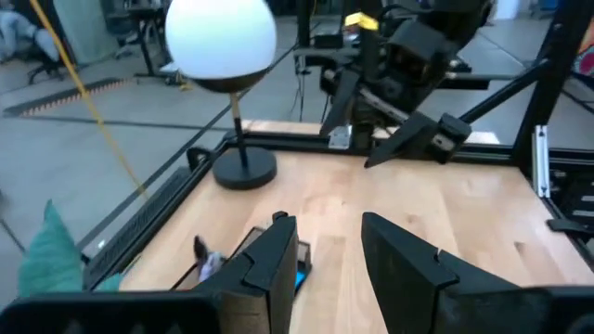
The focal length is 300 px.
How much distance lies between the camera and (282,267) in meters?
0.073

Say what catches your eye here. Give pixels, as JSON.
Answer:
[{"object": "organizer", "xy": [303, 256]}]

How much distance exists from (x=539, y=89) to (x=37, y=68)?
21.701 feet

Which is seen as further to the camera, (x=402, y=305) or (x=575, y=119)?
(x=575, y=119)

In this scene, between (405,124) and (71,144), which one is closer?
(405,124)

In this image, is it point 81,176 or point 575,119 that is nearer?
point 81,176

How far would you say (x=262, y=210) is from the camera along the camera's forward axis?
2.004ft

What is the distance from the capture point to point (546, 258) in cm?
47.7

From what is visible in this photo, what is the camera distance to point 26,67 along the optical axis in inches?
200.00

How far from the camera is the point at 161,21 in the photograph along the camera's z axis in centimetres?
444.3

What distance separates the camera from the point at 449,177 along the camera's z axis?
674 millimetres

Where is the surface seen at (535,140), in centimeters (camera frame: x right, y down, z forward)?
(50.7, -6.3, 63.7)

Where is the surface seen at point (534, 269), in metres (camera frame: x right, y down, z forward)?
(0.365, 0.155, 0.462)

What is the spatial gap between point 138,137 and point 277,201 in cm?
284.1

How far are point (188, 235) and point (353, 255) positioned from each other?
303 mm

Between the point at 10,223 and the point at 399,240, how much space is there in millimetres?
2705

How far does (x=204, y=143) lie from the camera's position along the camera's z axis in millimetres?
2808

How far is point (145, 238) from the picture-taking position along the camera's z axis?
1.773 ft
